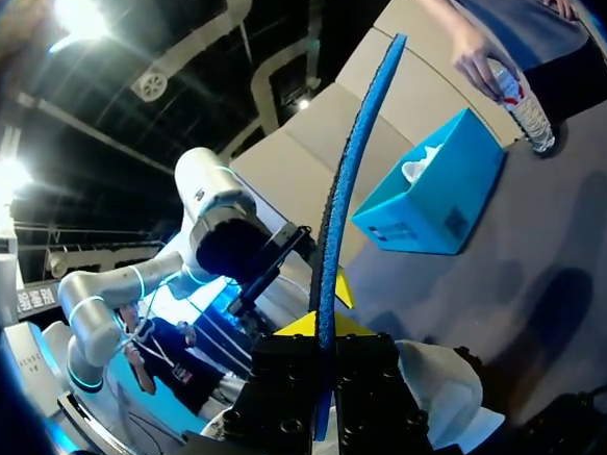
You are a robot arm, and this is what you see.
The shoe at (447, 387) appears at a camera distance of 8 centimeters.
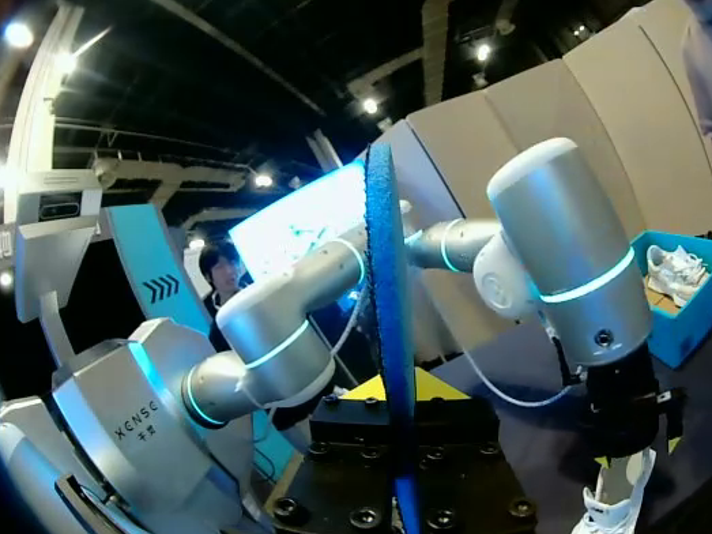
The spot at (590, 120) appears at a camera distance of 143 centimeters.
